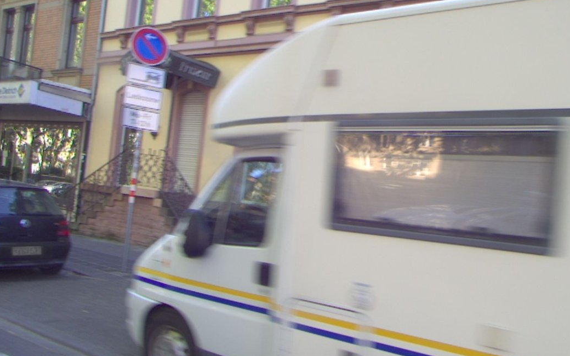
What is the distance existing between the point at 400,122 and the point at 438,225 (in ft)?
1.91

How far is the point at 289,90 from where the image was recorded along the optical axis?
3.53 meters

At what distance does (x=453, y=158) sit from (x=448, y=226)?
0.35m

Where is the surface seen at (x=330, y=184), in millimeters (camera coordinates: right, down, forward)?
(281, 38, 3267)

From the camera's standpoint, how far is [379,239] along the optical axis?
3031 mm

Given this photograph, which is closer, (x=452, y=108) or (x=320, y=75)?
(x=452, y=108)

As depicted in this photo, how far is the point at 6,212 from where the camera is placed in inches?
313

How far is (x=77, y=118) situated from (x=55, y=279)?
31.9ft

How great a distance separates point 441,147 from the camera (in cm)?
290

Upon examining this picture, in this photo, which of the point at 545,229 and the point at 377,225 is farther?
the point at 377,225

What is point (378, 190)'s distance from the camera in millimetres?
3088

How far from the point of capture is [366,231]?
3.04 meters

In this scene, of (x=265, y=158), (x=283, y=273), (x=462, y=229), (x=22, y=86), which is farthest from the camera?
(x=22, y=86)

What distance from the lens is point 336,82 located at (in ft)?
10.6

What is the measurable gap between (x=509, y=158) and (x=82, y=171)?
1573 cm

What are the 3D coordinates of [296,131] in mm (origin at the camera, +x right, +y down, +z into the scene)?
(86, -277, 3447)

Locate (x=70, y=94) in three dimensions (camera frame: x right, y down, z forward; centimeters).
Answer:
(-603, -225, 1642)

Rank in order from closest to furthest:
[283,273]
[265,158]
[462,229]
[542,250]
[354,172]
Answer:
[542,250] < [462,229] < [354,172] < [283,273] < [265,158]

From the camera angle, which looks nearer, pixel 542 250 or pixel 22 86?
pixel 542 250

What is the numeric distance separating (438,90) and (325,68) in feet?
2.52

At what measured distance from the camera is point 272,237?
371 cm

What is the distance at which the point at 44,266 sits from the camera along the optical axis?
8.28 m

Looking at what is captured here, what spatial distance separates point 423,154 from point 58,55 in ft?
58.1
